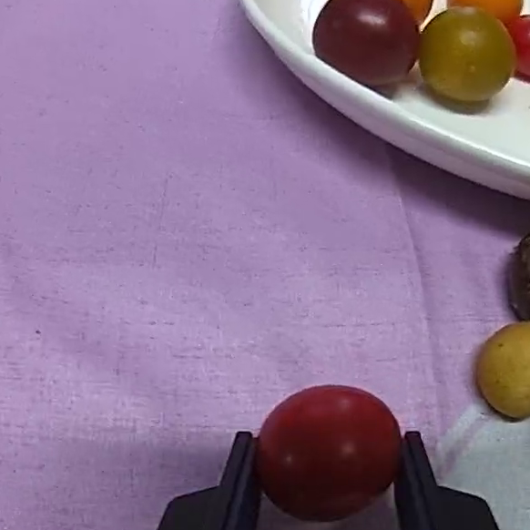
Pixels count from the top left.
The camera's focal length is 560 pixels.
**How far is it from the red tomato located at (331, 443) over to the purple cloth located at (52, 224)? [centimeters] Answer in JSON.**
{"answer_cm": 11.5}

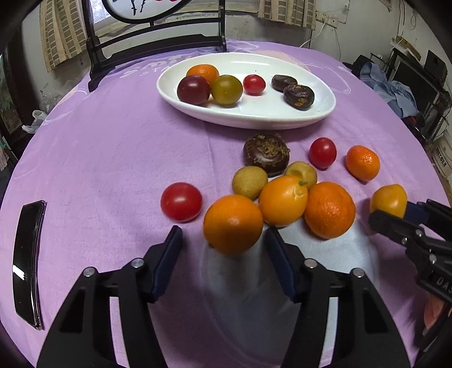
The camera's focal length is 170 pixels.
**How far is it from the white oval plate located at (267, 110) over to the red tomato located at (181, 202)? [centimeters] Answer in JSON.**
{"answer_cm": 15.4}

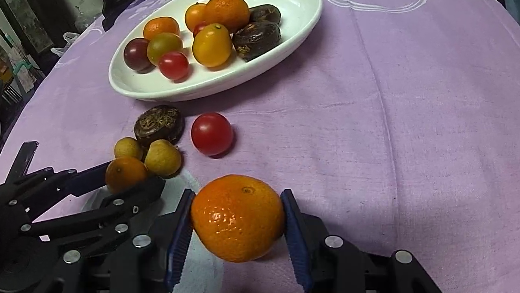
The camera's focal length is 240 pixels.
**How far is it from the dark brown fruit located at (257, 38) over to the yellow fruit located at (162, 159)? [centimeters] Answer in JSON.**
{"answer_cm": 12.5}

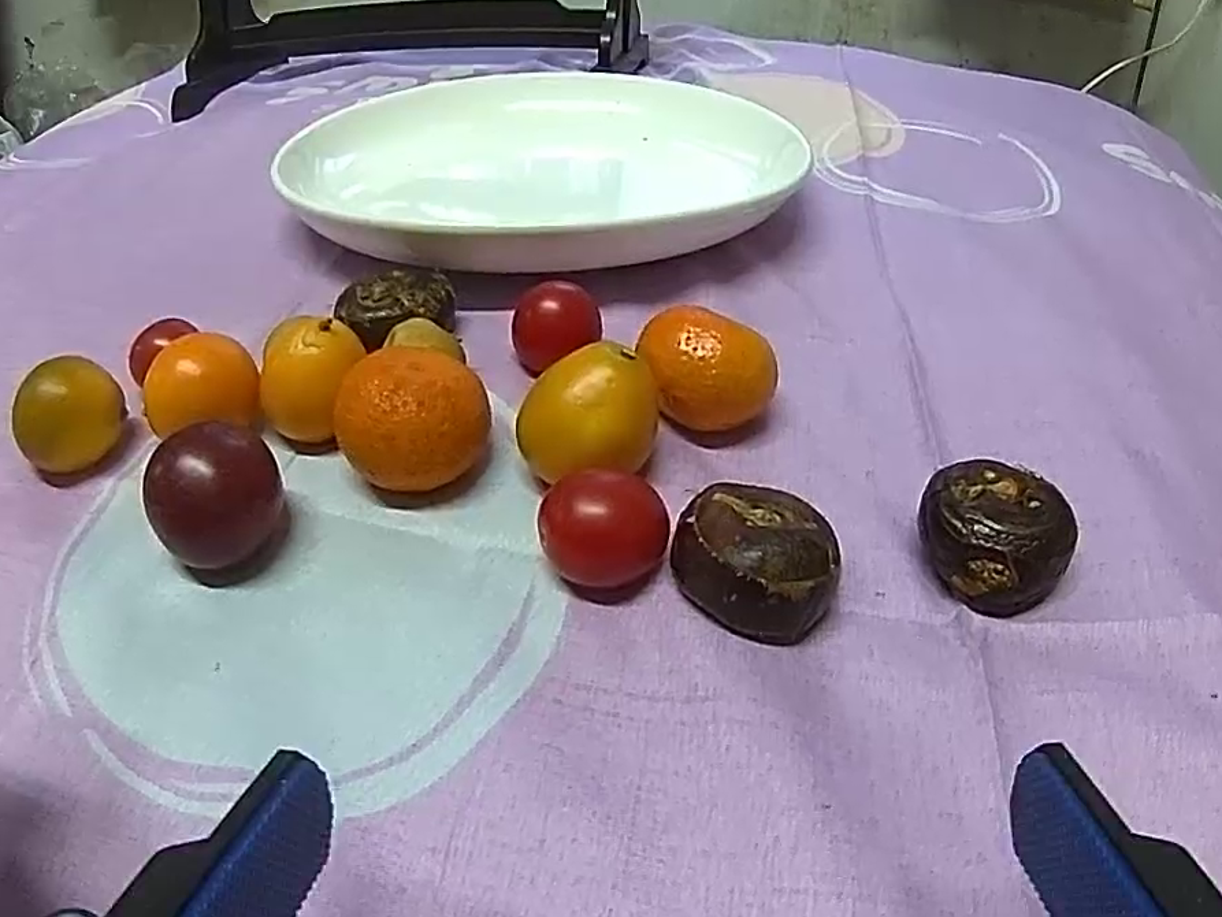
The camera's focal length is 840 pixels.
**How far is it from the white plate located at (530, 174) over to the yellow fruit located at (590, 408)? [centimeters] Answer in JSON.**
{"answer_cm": 24.0}

